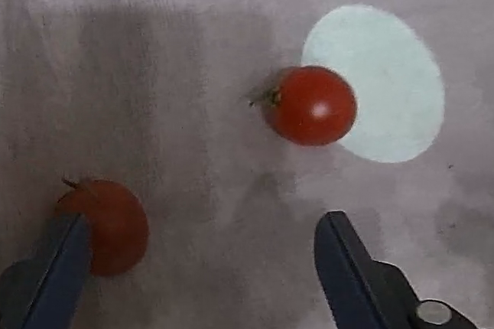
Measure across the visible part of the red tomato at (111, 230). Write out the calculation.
Actual size ≈ 2.9 cm
Edge pixels: (82, 181), (133, 266)
Size in pixels = √((133 − 82)² + (266 − 181)²) = 99 px
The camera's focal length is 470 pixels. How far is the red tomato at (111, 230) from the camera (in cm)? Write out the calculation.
Distance = focal length × actual size ÷ size in pixels = 470 × 2.9 ÷ 99 = 13.8 cm
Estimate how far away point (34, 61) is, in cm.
15.3
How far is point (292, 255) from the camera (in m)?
0.15
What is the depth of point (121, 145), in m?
0.16
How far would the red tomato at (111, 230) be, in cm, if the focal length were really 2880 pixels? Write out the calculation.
Distance = focal length × actual size ÷ size in pixels = 2880 × 2.9 ÷ 99 = 84.4 cm
